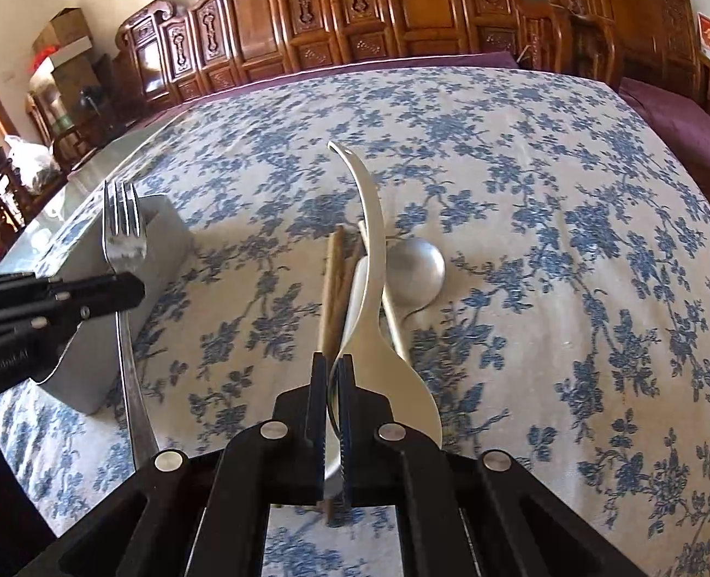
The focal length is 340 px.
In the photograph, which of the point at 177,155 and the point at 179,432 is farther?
the point at 177,155

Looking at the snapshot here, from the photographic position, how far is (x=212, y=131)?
51.9 cm

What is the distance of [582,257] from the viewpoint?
0.663 ft

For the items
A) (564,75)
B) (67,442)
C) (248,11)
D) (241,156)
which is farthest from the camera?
(248,11)

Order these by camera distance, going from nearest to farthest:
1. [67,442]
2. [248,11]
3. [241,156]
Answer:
[67,442] < [241,156] < [248,11]

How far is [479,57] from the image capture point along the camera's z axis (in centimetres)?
87.3

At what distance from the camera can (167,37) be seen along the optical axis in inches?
44.92

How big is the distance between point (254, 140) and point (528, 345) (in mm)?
434

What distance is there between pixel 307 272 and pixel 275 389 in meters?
0.092

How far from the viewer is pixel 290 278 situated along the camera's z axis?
0.242 meters

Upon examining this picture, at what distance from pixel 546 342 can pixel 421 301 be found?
8.1 cm

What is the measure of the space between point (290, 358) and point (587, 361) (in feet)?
0.586

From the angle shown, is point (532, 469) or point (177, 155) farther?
point (177, 155)

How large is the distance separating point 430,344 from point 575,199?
19.0 centimetres

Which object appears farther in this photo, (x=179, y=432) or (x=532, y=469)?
(x=179, y=432)

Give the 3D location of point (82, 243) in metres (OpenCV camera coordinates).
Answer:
(-0.287, -0.047, 0.267)

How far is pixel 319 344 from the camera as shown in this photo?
199 mm

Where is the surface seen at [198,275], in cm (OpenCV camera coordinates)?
(-13.4, -1.1, 26.8)

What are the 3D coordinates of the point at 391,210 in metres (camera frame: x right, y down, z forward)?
(0.031, -0.063, 0.270)

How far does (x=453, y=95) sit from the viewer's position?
1.363 ft

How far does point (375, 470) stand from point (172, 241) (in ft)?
0.890

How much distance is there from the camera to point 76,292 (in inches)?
4.59

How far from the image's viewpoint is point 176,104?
138.7cm
